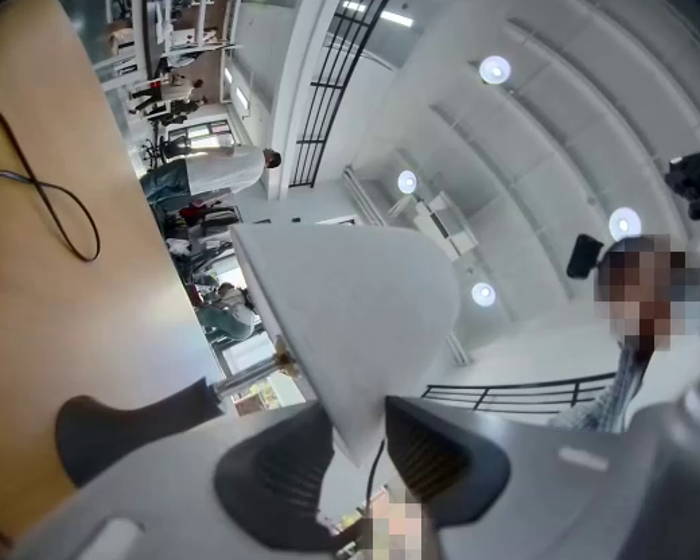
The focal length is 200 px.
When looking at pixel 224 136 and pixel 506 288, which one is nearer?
pixel 506 288

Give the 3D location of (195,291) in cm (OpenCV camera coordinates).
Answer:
(-192.3, 10.6, 218.2)

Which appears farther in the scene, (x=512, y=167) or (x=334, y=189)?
(x=334, y=189)

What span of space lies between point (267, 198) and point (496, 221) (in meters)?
5.097

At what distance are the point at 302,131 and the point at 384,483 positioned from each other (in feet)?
23.197

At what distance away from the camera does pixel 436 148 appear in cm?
439.0

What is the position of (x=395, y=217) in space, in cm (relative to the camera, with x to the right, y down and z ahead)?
(118.6, -167.2, 525.2)

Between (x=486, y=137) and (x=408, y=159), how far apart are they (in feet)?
6.957

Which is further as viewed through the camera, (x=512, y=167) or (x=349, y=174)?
(x=349, y=174)

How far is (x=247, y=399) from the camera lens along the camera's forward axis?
2.655 m

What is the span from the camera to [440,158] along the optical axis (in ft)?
14.490

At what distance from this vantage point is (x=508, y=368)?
2.906 meters

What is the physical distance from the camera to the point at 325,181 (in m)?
5.263

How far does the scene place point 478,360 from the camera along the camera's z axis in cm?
376.7

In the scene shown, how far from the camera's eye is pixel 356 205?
5.339 m

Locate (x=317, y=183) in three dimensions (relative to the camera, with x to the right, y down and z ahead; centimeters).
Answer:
(-85.3, -252.4, 507.1)

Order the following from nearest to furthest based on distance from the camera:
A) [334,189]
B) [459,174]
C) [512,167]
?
[512,167]
[459,174]
[334,189]

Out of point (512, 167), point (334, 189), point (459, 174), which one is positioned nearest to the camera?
point (512, 167)

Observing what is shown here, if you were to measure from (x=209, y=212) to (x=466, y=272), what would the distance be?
18.528ft

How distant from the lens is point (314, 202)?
4.818 meters

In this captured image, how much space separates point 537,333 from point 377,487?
14.298 feet

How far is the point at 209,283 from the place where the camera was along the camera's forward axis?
11.234 feet

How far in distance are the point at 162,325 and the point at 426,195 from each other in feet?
17.449
